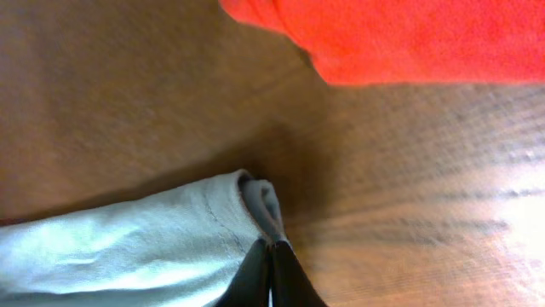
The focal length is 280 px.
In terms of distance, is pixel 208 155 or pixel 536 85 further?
pixel 208 155

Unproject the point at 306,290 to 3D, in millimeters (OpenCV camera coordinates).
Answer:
(8, 30, 60)

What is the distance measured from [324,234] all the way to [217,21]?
0.278ft

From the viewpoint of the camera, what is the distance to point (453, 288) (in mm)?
94

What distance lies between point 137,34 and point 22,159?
0.358ft

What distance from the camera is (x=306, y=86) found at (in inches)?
3.53

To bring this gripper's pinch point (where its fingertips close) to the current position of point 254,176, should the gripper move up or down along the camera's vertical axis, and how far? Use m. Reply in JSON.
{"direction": "up", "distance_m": 0.026}

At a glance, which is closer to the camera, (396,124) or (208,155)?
(396,124)

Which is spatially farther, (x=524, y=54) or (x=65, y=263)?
(x=65, y=263)

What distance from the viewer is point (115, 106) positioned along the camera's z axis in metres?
0.118

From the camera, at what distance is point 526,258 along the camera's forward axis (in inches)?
3.30

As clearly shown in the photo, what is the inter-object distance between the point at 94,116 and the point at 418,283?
0.148 meters

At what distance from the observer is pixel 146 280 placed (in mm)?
133

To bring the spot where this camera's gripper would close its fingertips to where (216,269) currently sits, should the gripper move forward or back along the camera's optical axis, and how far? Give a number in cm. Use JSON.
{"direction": "forward", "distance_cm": 2.3}

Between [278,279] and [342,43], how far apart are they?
62mm

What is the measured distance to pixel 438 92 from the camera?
78mm

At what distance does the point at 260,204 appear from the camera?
0.335 ft

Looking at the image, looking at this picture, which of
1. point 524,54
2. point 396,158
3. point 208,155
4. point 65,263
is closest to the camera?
point 524,54

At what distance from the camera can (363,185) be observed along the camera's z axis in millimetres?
93

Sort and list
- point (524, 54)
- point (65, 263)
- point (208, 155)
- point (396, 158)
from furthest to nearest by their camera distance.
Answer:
point (65, 263) > point (208, 155) > point (396, 158) > point (524, 54)

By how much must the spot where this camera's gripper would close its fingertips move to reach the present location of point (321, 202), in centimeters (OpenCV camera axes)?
(1.9, -1.7, 0.6)

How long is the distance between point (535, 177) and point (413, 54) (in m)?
0.050

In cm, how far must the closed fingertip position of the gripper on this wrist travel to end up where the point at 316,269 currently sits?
2.6

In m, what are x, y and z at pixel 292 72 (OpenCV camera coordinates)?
(0.007, -0.026, 0.090)

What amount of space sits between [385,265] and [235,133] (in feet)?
0.239

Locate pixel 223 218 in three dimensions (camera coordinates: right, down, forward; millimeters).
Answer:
(-18, 26, 108)

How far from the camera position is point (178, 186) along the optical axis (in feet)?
0.394
